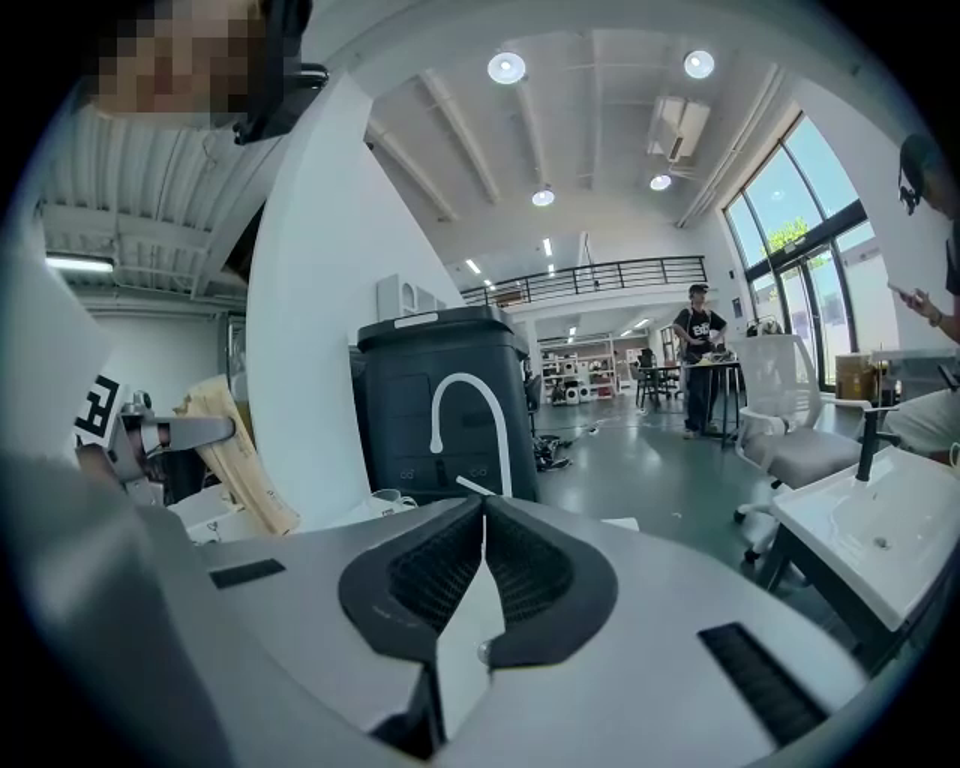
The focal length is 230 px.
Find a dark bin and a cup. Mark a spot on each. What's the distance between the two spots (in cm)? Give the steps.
Dark bin: pixel (408, 359), depth: about 66.0 cm
Cup: pixel (384, 503), depth: about 43.3 cm
Gap in the image plane: about 33.3 cm
Depth gap = 66.0 - 43.3 = 22.7 cm
Total distance = sqrt(gap in the image plane^2 + depth gap^2) = sqrt(33.3^2 + 22.7^2) = 40.3 cm
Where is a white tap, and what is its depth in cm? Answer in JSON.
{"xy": [471, 380], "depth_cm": 40.2}
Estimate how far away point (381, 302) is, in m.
1.947
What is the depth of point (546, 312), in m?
5.116
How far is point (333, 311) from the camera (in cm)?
58.9
